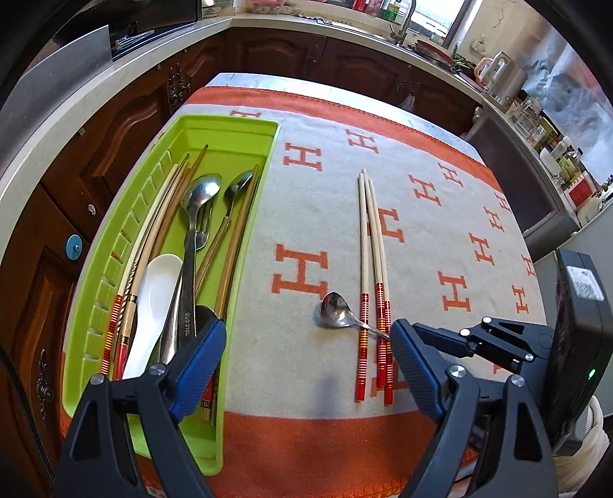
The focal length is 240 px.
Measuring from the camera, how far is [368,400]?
0.159 meters

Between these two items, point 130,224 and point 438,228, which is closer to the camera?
point 130,224

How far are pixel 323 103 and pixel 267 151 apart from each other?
19.7 cm

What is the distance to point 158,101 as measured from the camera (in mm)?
346

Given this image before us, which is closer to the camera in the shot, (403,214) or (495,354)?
(495,354)

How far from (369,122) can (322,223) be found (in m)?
0.258

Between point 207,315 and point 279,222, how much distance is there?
0.354ft

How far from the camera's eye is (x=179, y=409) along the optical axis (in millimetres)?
62

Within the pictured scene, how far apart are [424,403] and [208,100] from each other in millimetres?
437

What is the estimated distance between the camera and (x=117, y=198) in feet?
0.624

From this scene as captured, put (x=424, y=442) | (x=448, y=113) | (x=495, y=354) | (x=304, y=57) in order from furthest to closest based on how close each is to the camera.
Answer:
(x=448, y=113)
(x=304, y=57)
(x=424, y=442)
(x=495, y=354)

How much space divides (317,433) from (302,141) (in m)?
0.316

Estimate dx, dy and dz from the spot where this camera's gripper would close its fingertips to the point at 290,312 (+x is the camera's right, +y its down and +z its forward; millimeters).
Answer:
(-11, 6, 50)

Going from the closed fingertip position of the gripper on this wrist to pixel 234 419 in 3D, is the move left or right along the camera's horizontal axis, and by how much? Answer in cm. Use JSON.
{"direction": "left", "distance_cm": 5.0}

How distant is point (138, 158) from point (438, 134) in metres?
0.648

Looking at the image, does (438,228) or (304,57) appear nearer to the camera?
(438,228)

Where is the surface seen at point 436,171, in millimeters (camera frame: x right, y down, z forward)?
(218, -146, 326)

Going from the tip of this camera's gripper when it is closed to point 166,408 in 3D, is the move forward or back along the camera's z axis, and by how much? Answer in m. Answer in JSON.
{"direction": "back", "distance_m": 0.075}

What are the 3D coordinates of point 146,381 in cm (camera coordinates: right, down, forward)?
(-5.8, 4.5, 6.3)

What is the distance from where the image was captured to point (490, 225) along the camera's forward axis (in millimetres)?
306

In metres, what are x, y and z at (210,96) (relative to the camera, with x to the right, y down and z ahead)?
(-0.157, -0.274, 0.300)

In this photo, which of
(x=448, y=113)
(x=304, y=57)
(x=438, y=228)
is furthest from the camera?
(x=448, y=113)

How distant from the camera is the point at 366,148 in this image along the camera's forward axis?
0.995ft

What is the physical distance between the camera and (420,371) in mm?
77

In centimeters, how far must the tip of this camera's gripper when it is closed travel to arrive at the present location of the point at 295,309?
5.3

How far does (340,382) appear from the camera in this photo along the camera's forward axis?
0.534ft

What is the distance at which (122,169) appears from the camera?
30.5cm
